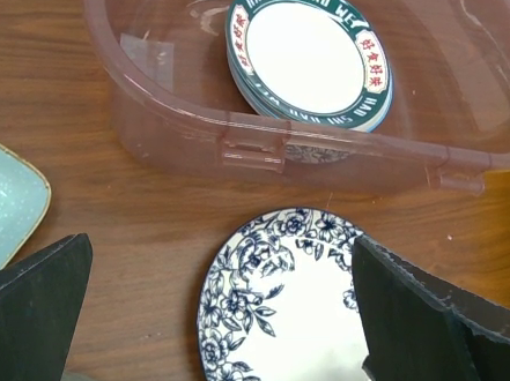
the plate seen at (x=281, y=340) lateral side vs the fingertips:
Right
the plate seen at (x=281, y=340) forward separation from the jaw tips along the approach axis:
75 millimetres
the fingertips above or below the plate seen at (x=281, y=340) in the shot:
Above
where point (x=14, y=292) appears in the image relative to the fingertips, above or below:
Below
